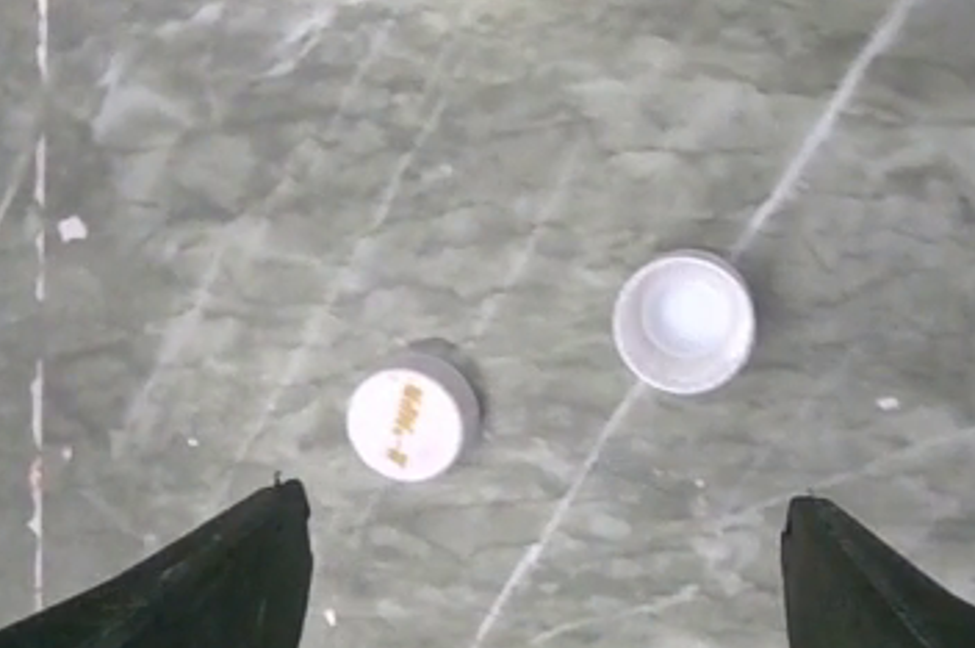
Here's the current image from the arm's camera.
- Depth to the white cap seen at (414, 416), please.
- 28.5 cm
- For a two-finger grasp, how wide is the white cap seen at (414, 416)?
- 3.2 cm
